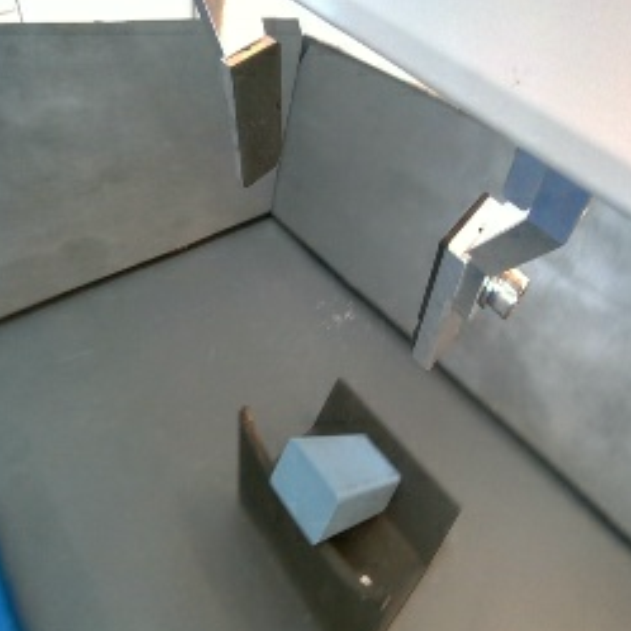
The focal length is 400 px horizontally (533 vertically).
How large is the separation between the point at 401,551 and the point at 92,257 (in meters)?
0.370

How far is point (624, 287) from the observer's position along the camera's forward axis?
0.355 metres

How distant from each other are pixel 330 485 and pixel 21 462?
24.0 cm

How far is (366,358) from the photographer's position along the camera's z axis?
41.2 cm

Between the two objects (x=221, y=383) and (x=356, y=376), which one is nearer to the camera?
(x=221, y=383)

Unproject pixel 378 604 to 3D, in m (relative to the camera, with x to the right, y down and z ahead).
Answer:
(0.031, 0.107, 0.194)

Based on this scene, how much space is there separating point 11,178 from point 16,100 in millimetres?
60

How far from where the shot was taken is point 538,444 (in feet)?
1.168

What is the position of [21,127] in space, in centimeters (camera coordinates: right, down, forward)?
(-29.1, -13.9, 38.6)

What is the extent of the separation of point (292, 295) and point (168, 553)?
0.250 meters

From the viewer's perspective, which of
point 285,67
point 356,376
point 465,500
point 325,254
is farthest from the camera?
point 285,67

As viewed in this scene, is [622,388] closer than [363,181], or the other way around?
[622,388]

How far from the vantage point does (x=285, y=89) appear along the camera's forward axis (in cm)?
58.4

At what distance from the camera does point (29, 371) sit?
13.42 inches

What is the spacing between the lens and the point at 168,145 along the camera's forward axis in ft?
1.550

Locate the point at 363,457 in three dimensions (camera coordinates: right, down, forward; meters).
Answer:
(0.033, 0.074, 0.275)

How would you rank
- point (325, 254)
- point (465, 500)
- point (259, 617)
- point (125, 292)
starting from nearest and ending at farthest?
1. point (259, 617)
2. point (465, 500)
3. point (125, 292)
4. point (325, 254)

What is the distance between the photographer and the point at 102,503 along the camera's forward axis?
0.280m

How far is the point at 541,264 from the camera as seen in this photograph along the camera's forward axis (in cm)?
38.9

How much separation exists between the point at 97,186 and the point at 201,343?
178 mm

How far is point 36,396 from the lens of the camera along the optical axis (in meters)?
0.326

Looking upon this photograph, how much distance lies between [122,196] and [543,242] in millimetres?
446

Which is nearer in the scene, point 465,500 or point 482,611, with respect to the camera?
point 482,611
